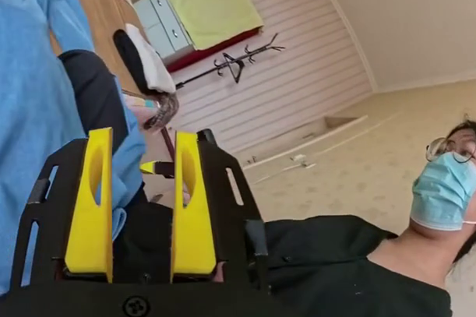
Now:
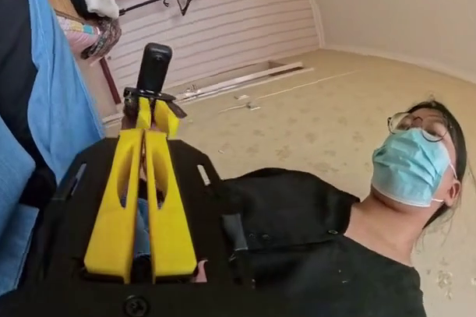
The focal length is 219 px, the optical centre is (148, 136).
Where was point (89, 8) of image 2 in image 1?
[150, 86]
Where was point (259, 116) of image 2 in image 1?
[313, 173]
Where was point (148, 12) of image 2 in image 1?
[204, 84]
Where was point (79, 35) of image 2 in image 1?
[141, 109]
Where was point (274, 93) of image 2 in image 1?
[329, 149]
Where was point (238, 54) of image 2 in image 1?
[293, 114]
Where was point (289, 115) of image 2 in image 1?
[343, 169]
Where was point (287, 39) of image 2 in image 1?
[339, 91]
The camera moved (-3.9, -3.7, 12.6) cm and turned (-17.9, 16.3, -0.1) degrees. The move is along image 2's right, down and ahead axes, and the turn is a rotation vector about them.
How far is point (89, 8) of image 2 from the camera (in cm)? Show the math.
In image 1: (150, 86)
Lens distortion: too large to triangulate
Depth ≈ 105.6 cm
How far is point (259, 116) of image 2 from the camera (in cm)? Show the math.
In image 1: (313, 173)
Lens distortion: too large to triangulate
Depth ≈ 165.3 cm
